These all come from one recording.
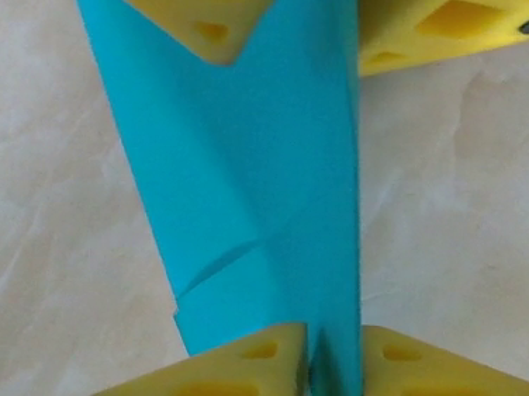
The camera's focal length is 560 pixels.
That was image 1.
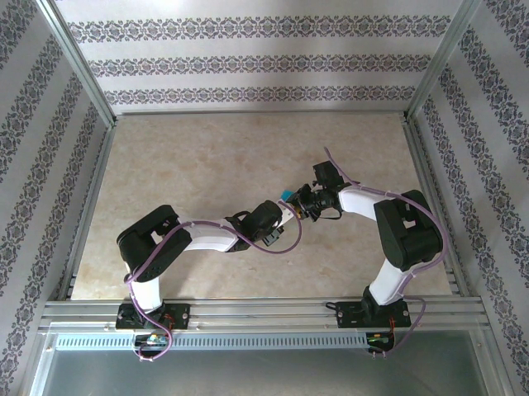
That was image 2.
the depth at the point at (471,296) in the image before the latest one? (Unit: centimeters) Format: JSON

{"value_cm": 10.6}

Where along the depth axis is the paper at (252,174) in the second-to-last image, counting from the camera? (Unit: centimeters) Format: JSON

{"value_cm": 11.9}

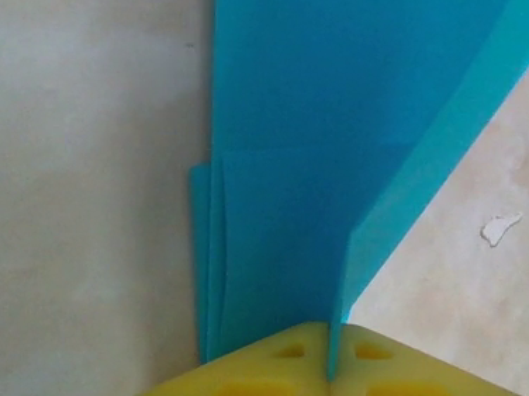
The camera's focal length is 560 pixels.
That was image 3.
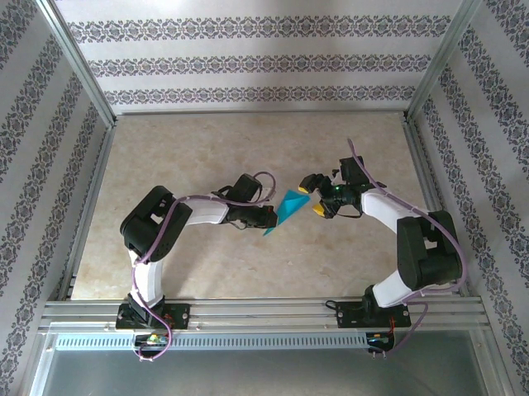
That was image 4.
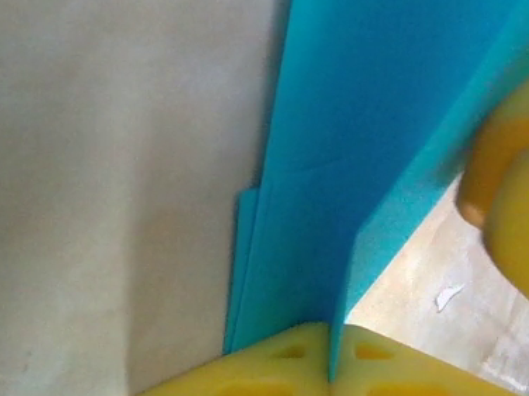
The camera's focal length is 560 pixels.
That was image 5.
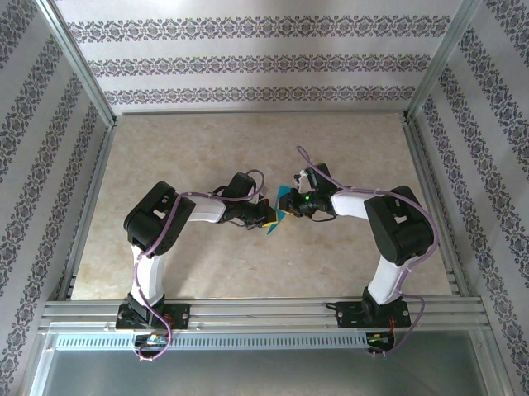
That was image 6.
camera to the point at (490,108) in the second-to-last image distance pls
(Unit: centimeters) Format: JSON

{"value_cm": 7.3}

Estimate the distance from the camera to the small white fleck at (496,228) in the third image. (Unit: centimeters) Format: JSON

{"value_cm": 12.8}

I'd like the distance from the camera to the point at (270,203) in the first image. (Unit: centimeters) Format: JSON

{"value_cm": 11.5}

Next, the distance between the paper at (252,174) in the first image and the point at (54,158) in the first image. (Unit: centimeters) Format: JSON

{"value_cm": 5.7}

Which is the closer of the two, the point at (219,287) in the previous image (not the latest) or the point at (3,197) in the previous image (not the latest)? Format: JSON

{"value": "point at (3,197) in the previous image (not the latest)"}

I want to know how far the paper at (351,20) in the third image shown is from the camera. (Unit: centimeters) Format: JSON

{"value_cm": 8.4}

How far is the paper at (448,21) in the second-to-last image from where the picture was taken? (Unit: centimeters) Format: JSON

{"value_cm": 6.0}

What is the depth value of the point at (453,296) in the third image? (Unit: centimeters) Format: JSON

{"value_cm": 12.2}

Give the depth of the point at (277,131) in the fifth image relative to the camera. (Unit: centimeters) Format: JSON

{"value_cm": 7.0}

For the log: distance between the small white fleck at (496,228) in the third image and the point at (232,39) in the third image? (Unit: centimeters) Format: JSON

{"value_cm": 8.3}

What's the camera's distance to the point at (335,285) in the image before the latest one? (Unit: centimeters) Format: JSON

{"value_cm": 8.0}

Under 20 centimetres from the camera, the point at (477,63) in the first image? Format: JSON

{"value": true}

